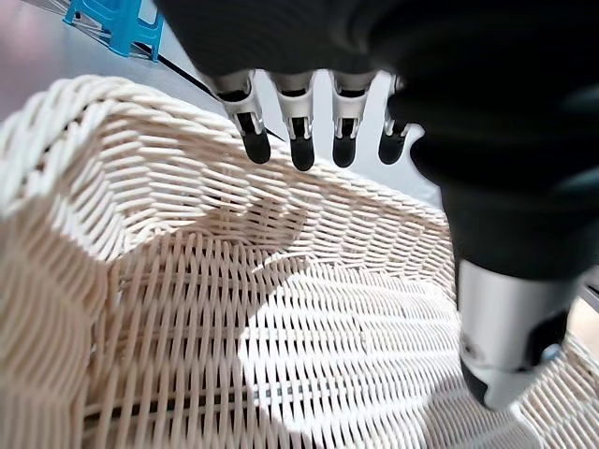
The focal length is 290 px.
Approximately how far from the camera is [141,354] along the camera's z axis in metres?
0.118

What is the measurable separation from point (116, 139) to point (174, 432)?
0.415ft

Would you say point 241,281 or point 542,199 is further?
point 241,281

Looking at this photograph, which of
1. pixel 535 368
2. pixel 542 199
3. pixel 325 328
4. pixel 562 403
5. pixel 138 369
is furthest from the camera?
pixel 562 403

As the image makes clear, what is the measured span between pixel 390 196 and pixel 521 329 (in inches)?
6.71

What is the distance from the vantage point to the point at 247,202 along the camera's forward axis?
0.604 ft

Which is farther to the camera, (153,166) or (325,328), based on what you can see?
(325,328)

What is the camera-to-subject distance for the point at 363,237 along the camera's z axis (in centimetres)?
23.2

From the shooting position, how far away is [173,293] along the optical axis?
14.4 centimetres

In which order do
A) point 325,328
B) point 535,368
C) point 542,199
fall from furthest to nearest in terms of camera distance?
1. point 325,328
2. point 535,368
3. point 542,199

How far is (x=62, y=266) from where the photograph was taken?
0.102 meters

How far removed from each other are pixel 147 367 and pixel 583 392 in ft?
0.955

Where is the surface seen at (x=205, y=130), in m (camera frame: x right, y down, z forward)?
(-0.053, -0.058, 0.154)

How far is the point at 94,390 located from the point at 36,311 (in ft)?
0.118

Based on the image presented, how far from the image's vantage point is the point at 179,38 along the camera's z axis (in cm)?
7.1

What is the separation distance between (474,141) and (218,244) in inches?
6.28

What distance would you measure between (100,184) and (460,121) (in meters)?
0.145

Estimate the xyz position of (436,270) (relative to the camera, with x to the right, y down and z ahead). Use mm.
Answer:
(126, 29, 284)

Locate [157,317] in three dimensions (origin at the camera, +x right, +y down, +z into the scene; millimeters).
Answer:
(-66, 34, 131)

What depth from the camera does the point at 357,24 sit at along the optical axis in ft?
0.175

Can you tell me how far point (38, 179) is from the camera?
8.7 cm

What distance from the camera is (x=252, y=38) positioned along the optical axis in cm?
6.5

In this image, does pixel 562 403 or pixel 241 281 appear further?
pixel 562 403
